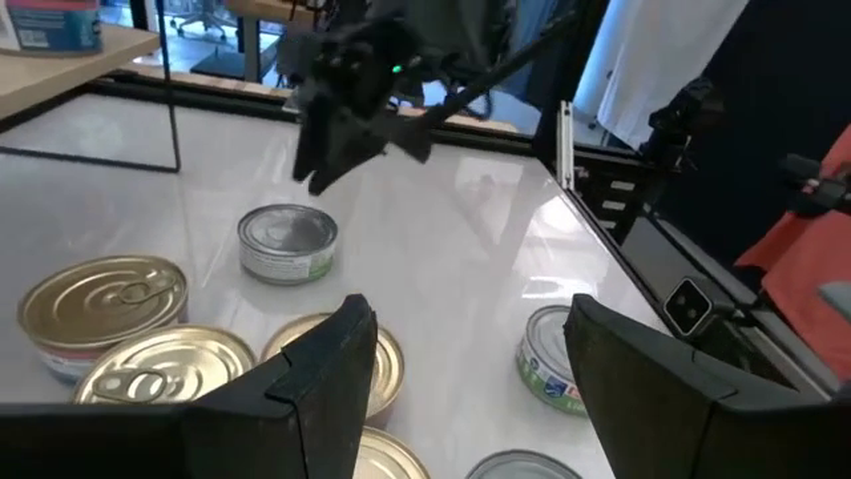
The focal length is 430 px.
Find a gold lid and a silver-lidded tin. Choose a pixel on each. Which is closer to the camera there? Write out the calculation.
Gold lid: pixel (116, 294), depth: about 27.3 cm
Silver-lidded tin: pixel (287, 232), depth: about 38.1 cm
Comparison: 27.3 < 38.1
Closer to the camera: gold lid
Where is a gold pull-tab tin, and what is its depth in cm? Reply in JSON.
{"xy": [388, 370], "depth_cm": 26.4}
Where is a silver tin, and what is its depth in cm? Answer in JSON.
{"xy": [521, 459], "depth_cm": 24.0}
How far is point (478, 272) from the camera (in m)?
0.446
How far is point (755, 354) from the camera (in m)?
0.357
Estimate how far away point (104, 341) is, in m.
0.242
